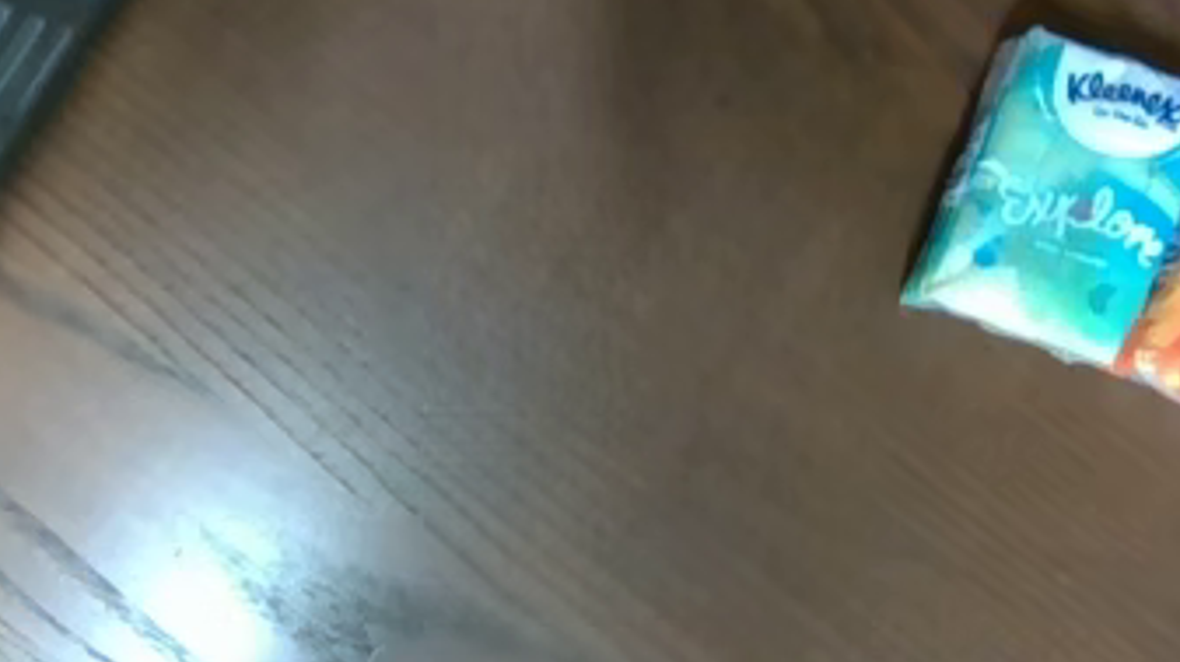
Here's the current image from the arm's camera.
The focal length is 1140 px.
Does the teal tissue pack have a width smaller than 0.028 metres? No.
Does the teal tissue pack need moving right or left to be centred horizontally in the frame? Left.
